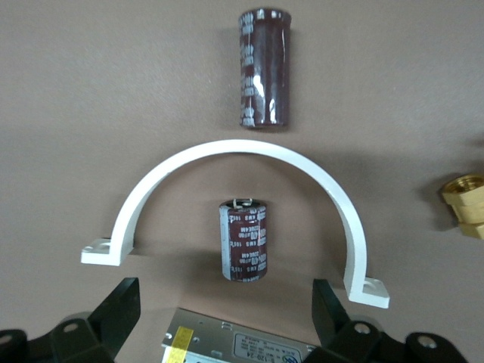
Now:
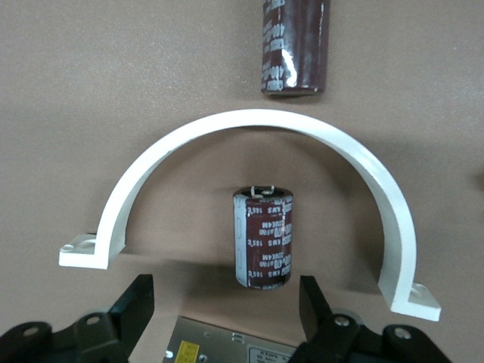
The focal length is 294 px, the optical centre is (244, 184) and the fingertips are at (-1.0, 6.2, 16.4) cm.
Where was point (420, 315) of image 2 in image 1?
[372, 303]
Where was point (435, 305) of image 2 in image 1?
[385, 295]
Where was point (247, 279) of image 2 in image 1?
[230, 273]
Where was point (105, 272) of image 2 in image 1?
[118, 268]
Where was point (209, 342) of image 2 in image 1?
[202, 329]
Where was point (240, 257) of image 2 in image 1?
[225, 255]
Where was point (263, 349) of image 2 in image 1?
[247, 335]
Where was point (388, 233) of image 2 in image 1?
[347, 237]
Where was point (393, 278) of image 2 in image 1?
[351, 274]
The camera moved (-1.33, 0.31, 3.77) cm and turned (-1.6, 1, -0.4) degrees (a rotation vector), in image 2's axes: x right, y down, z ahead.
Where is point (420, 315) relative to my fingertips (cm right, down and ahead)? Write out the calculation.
Same point in image 1: (372, 303)
Lens distortion: small
Without the rotation = (372, 303) rotated by (1.6, -1, 0.4) degrees = (364, 294)
Shift in x = 364 - 420 = -56 px
Pixels from centre = 364 - 244 = 120 px
Depth = (focal length · move right - pixels from centre · move ahead) / shift = (294 · (-1.33) - 120 · 3.77) / (-56) = (-391.02 - 452.4) / (-56) = -843.42 / (-56) = 15.1 cm
Right of the camera = (x - centre x) · depth / focal length = (420 - 244) · 15.1 / 294 = 9.0 cm
Down from the camera = (y - centre y) · depth / focal length = (315 - 184) · 15.1 / 294 = 6.7 cm
Offset = (right, down, depth) - fingertips = (9.0, 6.7, 15.1) - (-1.0, 6.2, 16.4) = (10.0, 0.5, -1.3) cm
Between the fingers? no
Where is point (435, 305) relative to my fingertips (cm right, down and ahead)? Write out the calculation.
Same point in image 1: (385, 295)
Lens distortion: small
Without the rotation = (385, 295) rotated by (1.6, -1, 0.4) degrees = (377, 286)
Shift in x = 377 - 435 = -58 px
Pixels from centre = 377 - 244 = 133 px
Depth = (focal length · move right - pixels from centre · move ahead) / shift = (294 · (-1.33) - 133 · 3.77) / (-58) = (-391.02 - 501.41) / (-58) = -892.43 / (-58) = 15.4 cm
Right of the camera = (x - centre x) · depth / focal length = (435 - 244) · 15.4 / 294 = 10.0 cm
Down from the camera = (y - centre y) · depth / focal length = (305 - 184) · 15.4 / 294 = 6.3 cm
Offset = (right, down, depth) - fingertips = (10.0, 6.3, 15.4) - (-1.0, 6.2, 16.4) = (11.0, 0.1, -1.0) cm
Between the fingers? no
